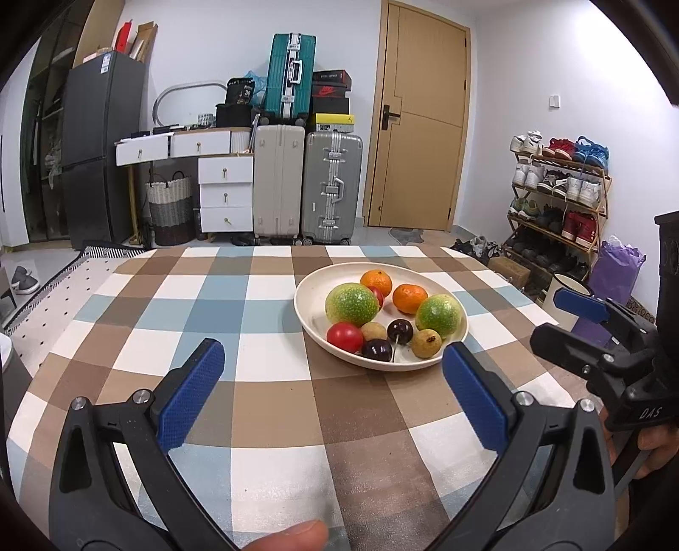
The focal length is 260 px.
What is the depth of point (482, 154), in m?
1.911
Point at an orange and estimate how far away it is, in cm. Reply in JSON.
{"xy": [408, 297], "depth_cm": 28.5}
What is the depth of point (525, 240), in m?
1.372
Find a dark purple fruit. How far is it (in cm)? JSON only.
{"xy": [399, 329], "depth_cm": 24.4}
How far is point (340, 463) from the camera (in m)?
0.137
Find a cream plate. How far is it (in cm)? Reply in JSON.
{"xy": [314, 288], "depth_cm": 31.6}
